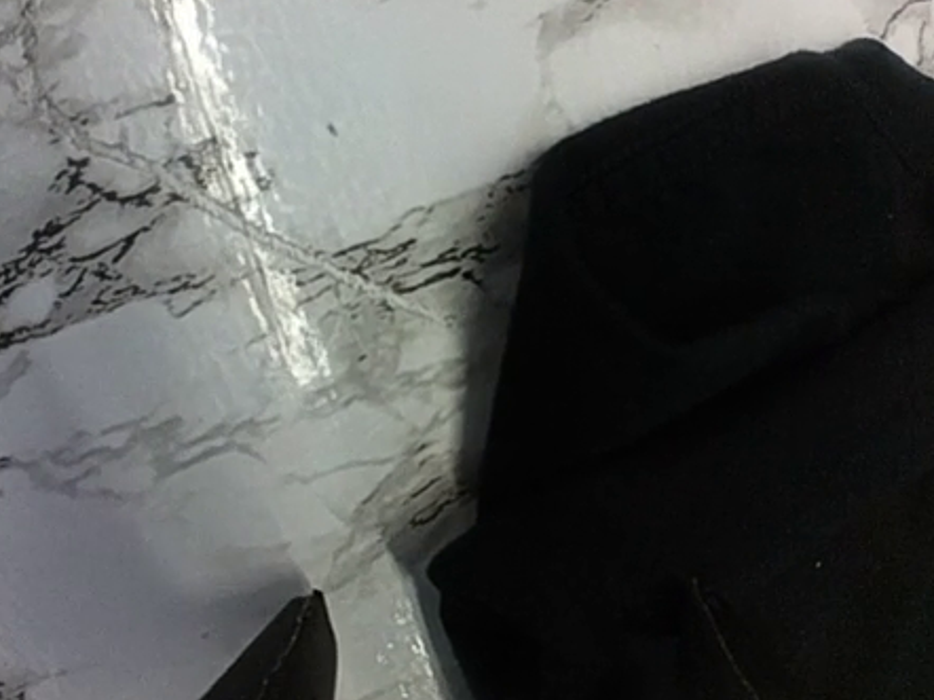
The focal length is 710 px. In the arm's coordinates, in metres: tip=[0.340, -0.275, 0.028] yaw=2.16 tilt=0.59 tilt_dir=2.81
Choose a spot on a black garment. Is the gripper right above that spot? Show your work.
Black garment: pixel (808, 464)
Where the gripper would land: (478, 604)
Offset right in the image: about 0.061 m
Offset up in the image: about 0.012 m
Image right, in the arm's axes = (cos(yaw), sin(yaw)) = (cos(2.16), sin(2.16)) = (-0.556, 0.831)
Image up, in the arm's axes = (-sin(yaw), cos(yaw)) = (-0.831, -0.556)
Move = offset right * image right + offset up * image up = 0.061 * (-0.556, 0.831) + 0.012 * (-0.831, -0.556) = (-0.044, 0.044) m
Target = tip + move = (0.340, -0.275) + (-0.044, 0.044) = (0.296, -0.231) m
Distance to move = sqrt((-0.044)^2 + 0.044^2) = 0.062 m
Lined up (within 0.02 m)? 0.062 >= 0.02, so no
